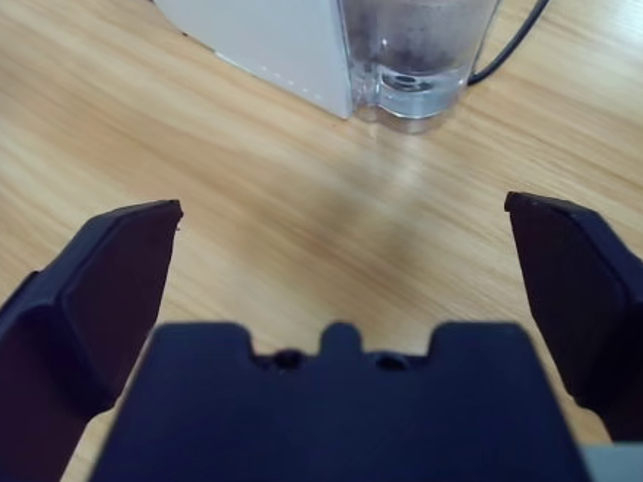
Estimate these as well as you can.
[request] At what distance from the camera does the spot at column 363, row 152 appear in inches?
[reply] 12.6 inches.
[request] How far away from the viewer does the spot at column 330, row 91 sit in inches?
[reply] 11.5 inches.
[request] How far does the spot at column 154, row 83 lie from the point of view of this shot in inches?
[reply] 14.0 inches.
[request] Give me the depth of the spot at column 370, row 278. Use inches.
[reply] 11.9 inches.
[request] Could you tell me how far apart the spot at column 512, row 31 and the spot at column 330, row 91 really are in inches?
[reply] 6.1 inches.
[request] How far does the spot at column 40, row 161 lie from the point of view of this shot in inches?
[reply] 14.1 inches.
